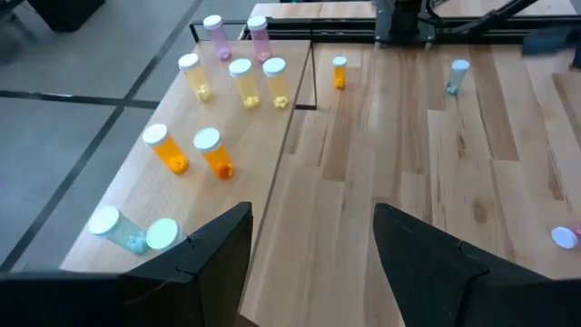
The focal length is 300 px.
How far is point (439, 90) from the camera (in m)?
0.550
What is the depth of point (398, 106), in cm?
54.3
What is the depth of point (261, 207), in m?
0.299
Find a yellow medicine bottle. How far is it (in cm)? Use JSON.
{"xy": [156, 136], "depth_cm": 29.7}
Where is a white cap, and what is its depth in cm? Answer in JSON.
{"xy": [564, 236], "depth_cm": 37.8}
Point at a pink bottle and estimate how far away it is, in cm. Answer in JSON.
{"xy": [257, 22], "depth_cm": 39.6}
